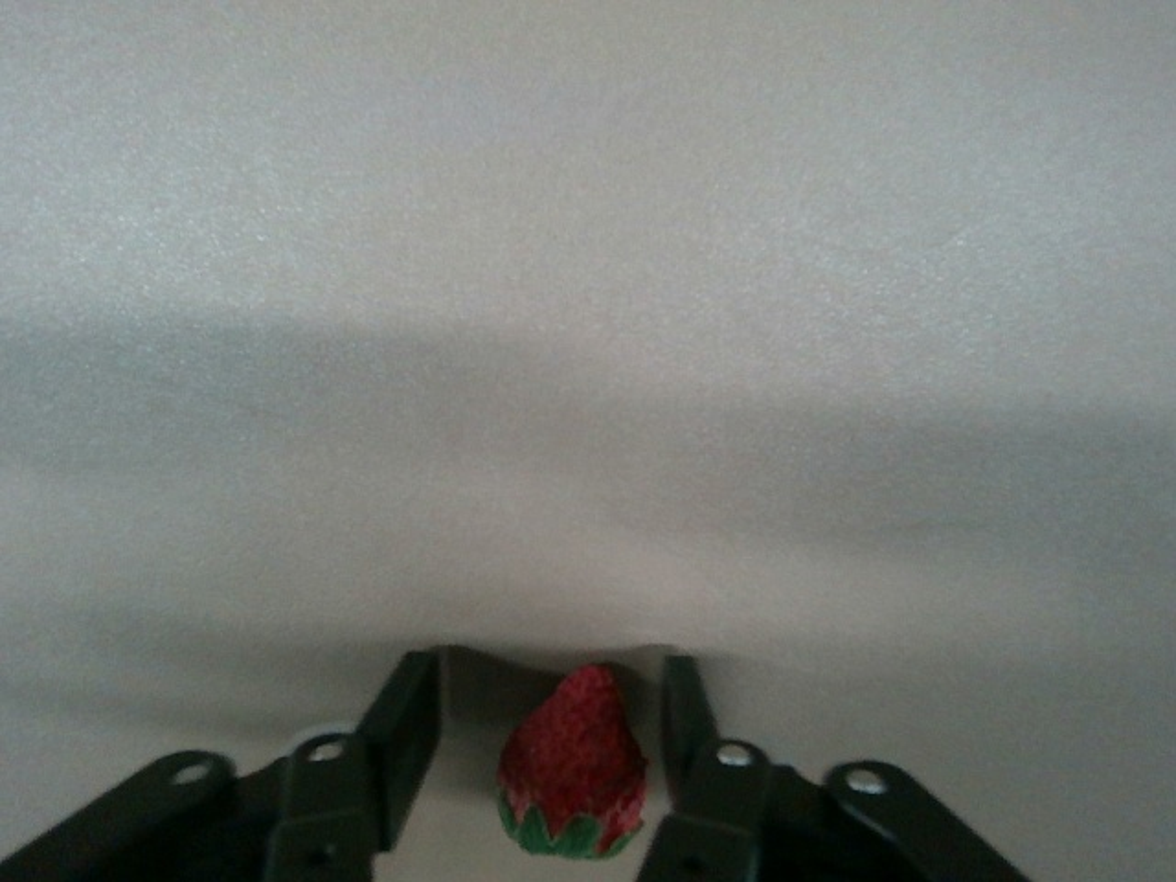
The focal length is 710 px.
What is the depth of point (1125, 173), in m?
0.14
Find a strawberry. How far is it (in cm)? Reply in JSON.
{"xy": [574, 763], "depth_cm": 13.4}
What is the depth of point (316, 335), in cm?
14.3
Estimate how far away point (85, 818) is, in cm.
9.6
